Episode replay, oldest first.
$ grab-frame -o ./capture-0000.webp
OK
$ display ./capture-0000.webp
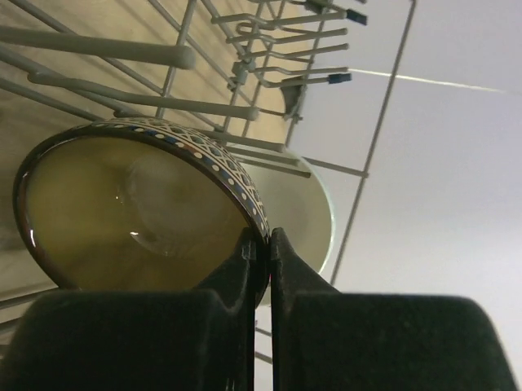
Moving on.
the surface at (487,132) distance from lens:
57 cm.
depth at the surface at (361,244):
62 cm.
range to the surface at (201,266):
17 cm.
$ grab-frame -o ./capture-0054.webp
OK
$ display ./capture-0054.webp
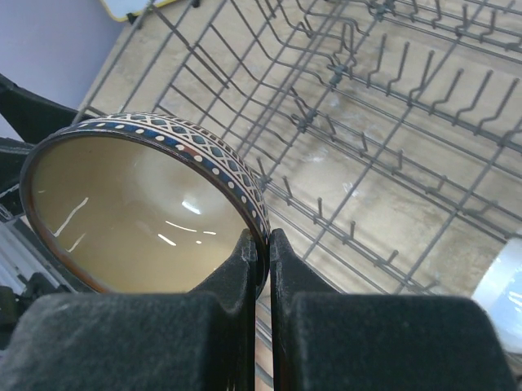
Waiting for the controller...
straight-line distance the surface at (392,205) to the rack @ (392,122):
11 cm.
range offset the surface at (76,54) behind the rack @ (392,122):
26 cm.
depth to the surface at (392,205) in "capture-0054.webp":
41 cm.
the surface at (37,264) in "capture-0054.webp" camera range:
64 cm.
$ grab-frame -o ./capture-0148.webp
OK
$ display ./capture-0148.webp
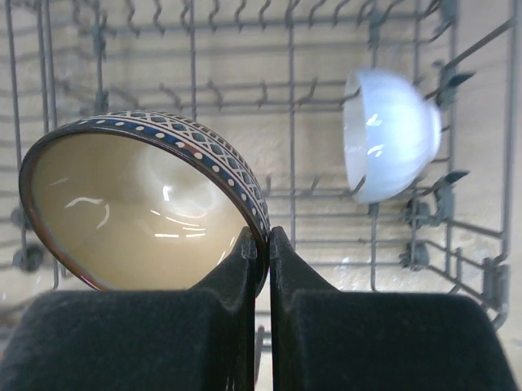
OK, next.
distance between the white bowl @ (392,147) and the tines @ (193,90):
24 cm.
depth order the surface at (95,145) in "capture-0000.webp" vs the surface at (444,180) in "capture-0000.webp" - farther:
The surface at (444,180) in "capture-0000.webp".
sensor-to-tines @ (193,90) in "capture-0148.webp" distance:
38 cm.
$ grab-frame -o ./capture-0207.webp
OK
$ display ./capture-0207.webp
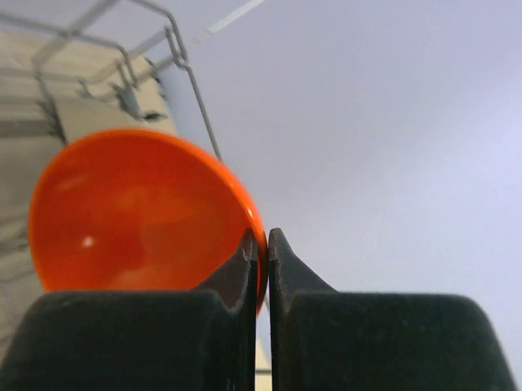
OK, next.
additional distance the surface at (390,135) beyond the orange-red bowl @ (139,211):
26 cm.
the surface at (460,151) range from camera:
41 cm.
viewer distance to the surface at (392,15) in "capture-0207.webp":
40 cm.
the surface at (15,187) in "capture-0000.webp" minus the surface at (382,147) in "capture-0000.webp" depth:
-49 cm.
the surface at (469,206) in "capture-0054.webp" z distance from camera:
37 cm.
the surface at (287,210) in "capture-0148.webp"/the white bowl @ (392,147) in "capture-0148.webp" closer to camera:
The white bowl @ (392,147) in "capture-0148.webp".
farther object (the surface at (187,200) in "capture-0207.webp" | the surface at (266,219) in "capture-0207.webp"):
The surface at (266,219) in "capture-0207.webp".
